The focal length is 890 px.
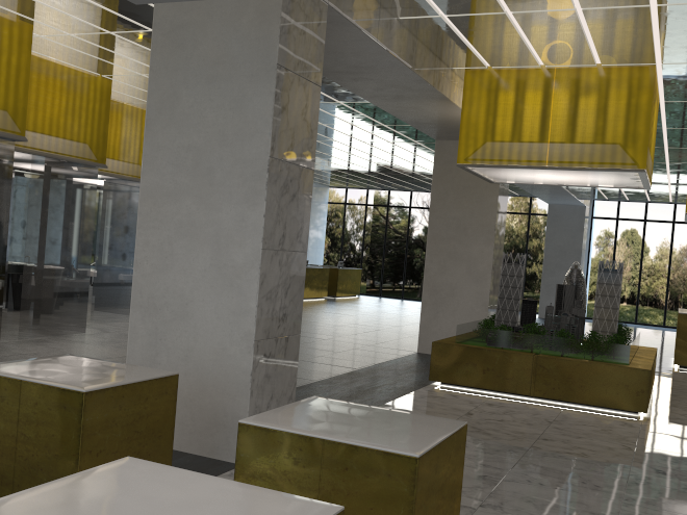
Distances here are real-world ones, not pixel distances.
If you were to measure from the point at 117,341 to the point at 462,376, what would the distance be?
7251 millimetres

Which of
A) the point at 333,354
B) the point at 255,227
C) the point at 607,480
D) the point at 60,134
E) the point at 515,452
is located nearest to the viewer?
the point at 255,227

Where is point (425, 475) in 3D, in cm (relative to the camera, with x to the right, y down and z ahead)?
(51, 145, 611)

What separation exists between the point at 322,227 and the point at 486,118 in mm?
33798

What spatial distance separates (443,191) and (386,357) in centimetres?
457

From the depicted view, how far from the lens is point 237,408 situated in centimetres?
967

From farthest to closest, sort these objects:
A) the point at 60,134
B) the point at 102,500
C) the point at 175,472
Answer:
the point at 60,134, the point at 175,472, the point at 102,500

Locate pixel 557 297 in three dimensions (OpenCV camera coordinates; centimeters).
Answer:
(444, 85, 2030)

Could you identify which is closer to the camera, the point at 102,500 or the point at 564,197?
the point at 102,500

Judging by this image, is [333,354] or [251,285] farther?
[333,354]

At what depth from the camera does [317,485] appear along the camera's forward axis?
611 cm

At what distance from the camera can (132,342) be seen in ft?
33.2

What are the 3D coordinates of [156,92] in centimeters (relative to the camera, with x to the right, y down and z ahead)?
(-214, -192, 1008)

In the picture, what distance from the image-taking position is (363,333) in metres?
27.0

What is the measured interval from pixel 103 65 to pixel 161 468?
48.9ft

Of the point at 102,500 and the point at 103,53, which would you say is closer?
the point at 102,500

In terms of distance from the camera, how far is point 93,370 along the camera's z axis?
770 cm

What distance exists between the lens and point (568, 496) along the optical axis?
33.2 feet

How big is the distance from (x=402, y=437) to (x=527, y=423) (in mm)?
8451

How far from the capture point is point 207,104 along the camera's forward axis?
9.86 m

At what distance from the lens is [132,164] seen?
23.9 metres

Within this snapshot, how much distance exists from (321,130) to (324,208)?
23.8 m

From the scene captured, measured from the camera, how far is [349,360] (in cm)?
2001
